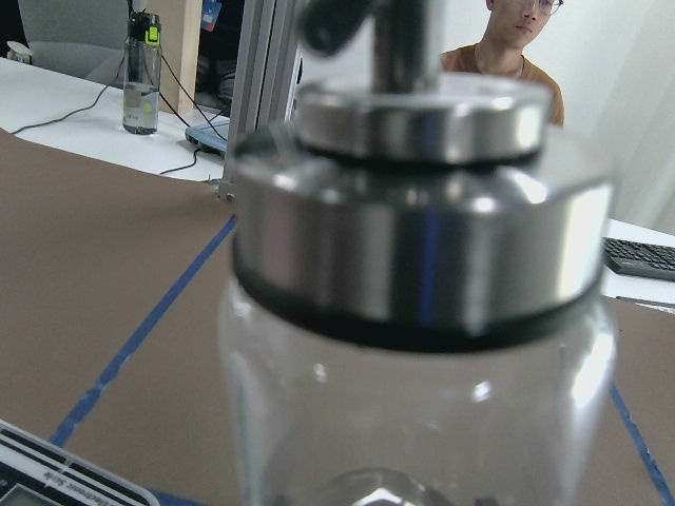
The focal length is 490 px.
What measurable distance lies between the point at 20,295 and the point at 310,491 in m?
0.28

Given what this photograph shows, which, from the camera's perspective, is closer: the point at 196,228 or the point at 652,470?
the point at 652,470

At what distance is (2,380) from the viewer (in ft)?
0.99

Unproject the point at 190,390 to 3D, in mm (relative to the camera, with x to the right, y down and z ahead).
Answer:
(-100, 94, 329)

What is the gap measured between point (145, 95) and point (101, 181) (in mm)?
508

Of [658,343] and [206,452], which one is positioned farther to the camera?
[658,343]

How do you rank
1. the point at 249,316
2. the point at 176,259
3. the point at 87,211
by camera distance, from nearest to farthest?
the point at 249,316, the point at 176,259, the point at 87,211

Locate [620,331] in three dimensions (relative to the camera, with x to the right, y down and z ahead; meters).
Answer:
(0.312, 0.089, 0.539)

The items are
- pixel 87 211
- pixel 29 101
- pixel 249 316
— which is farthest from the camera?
pixel 29 101

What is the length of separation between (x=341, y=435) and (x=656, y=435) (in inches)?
11.93

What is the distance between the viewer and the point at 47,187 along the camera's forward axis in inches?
20.73

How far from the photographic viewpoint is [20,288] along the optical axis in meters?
0.38

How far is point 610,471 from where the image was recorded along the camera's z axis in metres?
0.35

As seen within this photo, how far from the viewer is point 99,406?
0.30 metres

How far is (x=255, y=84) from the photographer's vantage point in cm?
51.9

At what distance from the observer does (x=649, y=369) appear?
1.595 ft

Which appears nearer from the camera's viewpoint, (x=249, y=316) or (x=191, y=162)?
(x=249, y=316)

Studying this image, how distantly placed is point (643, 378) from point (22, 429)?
51.2 centimetres

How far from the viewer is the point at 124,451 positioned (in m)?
0.28

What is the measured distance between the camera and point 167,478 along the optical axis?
272 millimetres

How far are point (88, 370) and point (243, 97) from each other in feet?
1.06

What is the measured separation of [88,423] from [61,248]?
0.21 m

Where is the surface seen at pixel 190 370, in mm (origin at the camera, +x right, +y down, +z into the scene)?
(-105, 84, 345)
